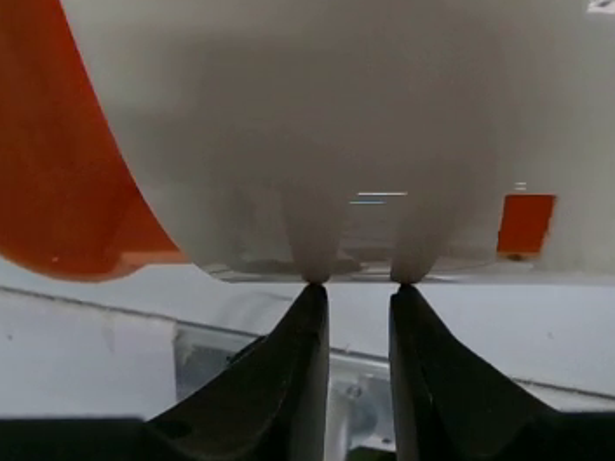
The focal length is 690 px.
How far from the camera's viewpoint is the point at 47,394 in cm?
56.3

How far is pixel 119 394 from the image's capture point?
0.546 meters

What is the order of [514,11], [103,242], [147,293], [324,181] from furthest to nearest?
[147,293] > [103,242] > [324,181] > [514,11]

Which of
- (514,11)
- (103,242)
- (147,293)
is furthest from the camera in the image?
(147,293)

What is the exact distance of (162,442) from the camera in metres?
0.036

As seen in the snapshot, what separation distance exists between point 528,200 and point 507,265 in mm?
20

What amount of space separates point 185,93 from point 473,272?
6.0 cm

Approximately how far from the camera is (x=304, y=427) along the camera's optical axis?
0.256 feet

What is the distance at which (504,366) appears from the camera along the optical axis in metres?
0.460

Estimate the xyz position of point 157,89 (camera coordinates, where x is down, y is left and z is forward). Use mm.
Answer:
(-17, 18, 86)

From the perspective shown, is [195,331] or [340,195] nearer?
[340,195]

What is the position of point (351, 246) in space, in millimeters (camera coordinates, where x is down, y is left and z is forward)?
(3, -7, 113)

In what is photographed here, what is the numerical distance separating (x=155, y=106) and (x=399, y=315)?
5.9 cm

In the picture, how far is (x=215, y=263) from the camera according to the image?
0.403 feet

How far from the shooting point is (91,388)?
548mm

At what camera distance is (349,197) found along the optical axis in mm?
100

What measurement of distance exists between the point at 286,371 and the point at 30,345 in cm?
48.1

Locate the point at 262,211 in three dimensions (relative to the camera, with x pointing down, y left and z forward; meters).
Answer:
(-0.003, 0.007, 0.106)

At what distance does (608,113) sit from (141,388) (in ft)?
1.655

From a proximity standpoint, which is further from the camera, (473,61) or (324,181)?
(324,181)

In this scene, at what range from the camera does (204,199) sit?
104mm

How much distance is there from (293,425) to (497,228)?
0.046 metres

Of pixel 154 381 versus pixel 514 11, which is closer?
pixel 514 11
